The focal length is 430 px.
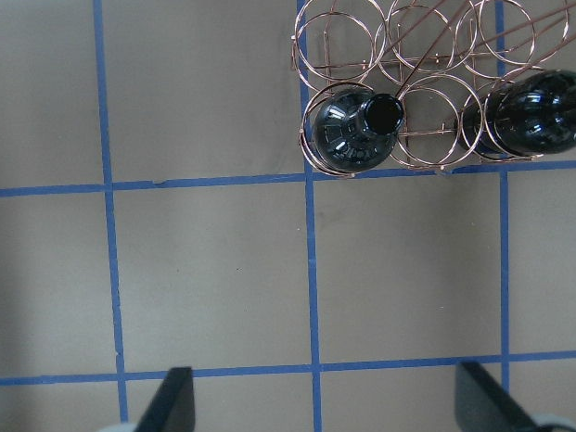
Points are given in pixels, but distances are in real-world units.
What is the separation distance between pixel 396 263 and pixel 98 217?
372 millimetres

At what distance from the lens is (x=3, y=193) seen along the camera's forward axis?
52.7cm

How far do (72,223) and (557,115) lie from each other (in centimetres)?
52.6

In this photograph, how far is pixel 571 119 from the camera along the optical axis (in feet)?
1.114

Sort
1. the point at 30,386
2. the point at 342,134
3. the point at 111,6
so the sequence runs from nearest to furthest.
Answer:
the point at 342,134, the point at 111,6, the point at 30,386

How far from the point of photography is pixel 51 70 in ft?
1.691

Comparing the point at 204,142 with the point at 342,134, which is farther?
the point at 204,142

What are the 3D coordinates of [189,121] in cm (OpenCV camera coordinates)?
(-11.9, -11.4, 51.9)

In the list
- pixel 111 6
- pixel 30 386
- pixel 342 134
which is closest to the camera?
pixel 342 134

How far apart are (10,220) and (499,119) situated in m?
0.562

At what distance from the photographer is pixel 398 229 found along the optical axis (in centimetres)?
52.8

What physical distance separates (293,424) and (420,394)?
6.54 inches

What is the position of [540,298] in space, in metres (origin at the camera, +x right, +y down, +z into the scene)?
(0.316, 0.103, 0.532)

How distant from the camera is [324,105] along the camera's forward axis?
0.370 meters

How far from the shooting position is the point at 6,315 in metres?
0.540

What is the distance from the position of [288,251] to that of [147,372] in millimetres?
236

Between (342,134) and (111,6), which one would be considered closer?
(342,134)

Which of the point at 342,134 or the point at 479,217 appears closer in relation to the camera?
the point at 342,134

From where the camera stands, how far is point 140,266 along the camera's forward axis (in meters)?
0.534

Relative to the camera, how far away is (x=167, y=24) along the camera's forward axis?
0.510 m

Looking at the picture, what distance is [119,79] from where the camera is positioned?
51.6cm

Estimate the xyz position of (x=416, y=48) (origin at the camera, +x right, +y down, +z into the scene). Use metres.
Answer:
(0.155, -0.201, 0.511)

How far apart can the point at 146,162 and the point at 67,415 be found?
0.339 meters
